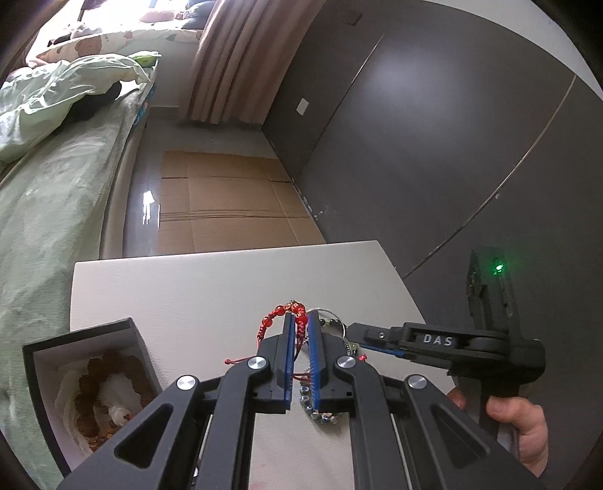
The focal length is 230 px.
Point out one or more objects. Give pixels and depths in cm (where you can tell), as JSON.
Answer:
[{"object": "brown bead bracelet", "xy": [132, 366]}, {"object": "dark wall", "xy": [415, 151], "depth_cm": 62.9}, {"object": "red beaded bracelet", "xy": [277, 312]}, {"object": "green quilt", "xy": [45, 189]}, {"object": "white table", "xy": [189, 287], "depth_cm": 21.0}]

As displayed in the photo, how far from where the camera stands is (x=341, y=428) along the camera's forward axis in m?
0.183

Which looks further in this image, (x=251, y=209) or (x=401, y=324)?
(x=251, y=209)

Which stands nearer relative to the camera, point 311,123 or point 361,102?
point 361,102

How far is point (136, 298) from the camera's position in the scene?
0.580ft

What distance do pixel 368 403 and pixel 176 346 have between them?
17.8 cm

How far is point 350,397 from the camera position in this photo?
0.203 ft

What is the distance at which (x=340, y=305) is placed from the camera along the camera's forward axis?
27.8cm

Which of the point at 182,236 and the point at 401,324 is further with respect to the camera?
the point at 182,236

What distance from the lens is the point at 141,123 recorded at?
69.1 cm

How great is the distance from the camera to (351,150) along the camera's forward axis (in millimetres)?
860

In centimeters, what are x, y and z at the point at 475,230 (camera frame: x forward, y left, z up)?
(50.4, -47.8, 7.5)

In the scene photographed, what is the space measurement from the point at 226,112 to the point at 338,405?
1.583 meters

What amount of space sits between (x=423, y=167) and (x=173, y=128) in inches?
54.51

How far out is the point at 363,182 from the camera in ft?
2.734

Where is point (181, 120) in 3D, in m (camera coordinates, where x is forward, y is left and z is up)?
(1.188, 0.797, 0.918)

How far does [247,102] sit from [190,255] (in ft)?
4.707

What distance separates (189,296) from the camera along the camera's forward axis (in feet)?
0.673
